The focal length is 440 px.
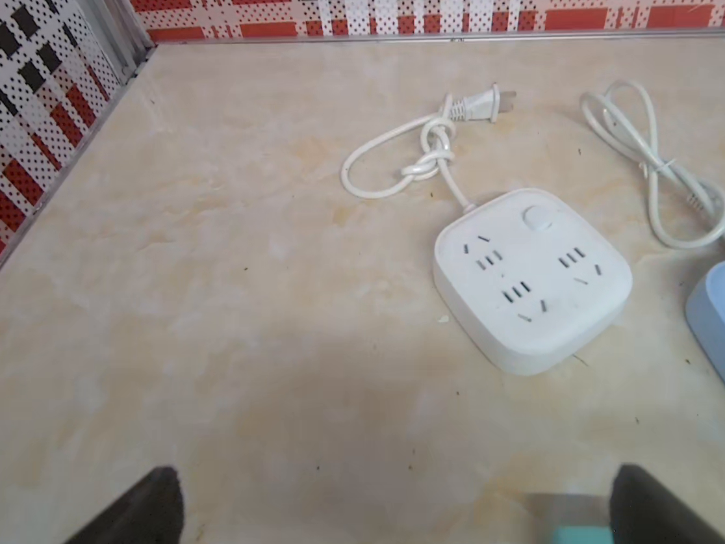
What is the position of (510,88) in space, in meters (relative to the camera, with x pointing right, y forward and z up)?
(0.142, 0.398, 0.164)

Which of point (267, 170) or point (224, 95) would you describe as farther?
point (224, 95)

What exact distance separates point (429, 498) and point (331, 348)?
0.314 ft

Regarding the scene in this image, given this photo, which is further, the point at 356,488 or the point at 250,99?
the point at 250,99

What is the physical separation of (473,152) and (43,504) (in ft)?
1.142

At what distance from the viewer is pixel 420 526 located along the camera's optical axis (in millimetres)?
220

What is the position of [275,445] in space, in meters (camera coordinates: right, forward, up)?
(-0.046, 0.250, -0.088)

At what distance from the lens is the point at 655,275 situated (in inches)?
10.78

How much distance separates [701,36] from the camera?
0.420 m

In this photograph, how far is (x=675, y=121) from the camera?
349mm

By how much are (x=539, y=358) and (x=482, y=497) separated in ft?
0.236

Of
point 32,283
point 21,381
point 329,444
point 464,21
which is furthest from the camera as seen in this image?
point 464,21

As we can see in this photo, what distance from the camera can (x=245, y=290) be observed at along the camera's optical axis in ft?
1.011

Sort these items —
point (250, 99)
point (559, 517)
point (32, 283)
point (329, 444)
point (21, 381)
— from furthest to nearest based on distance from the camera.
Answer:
point (250, 99), point (32, 283), point (21, 381), point (329, 444), point (559, 517)

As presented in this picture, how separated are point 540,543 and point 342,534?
0.308ft

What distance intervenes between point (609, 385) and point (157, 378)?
0.874 feet

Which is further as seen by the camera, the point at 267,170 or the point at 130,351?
the point at 267,170

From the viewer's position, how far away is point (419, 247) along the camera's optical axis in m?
0.309

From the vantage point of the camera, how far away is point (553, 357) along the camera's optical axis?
0.240 meters

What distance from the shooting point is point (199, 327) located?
0.973ft

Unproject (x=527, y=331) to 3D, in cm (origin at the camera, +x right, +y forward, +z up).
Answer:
(9.0, 23.3, -2.9)

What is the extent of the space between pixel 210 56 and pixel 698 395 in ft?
1.694

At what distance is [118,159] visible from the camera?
401 millimetres
